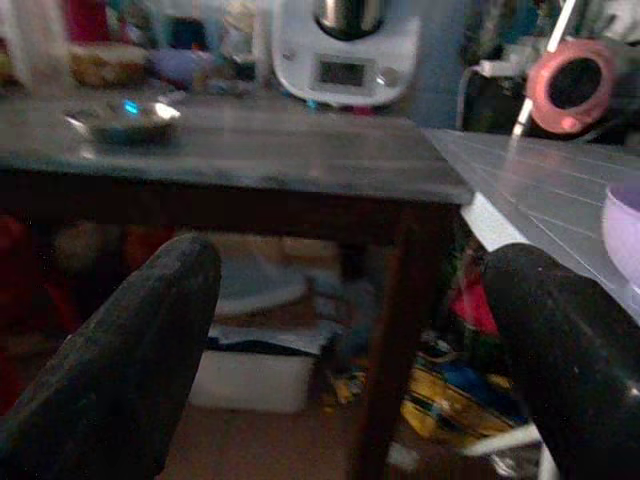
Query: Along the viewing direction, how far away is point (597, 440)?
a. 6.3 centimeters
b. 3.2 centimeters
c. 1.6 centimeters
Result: a.
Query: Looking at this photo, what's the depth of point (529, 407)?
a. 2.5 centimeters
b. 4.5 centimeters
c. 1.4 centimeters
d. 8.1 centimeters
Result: d.
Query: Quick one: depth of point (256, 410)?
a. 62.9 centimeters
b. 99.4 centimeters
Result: b.
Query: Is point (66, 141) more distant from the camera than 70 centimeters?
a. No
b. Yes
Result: a.
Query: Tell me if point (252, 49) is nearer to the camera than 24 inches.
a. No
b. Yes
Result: a.
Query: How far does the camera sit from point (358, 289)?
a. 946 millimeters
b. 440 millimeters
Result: a.
